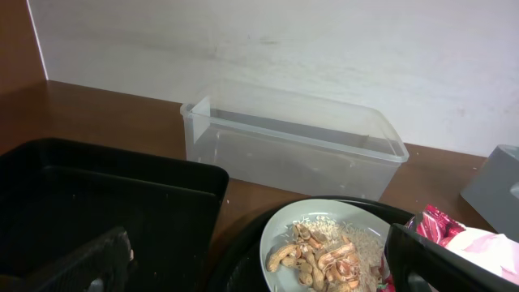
Seen from the wrist camera, the grey-white bowl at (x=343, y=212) is offset from the fingertips by 113 millimeters to the right.
The forward distance from the fingertips along the tool axis to the grey-white bowl is 209 millimeters.
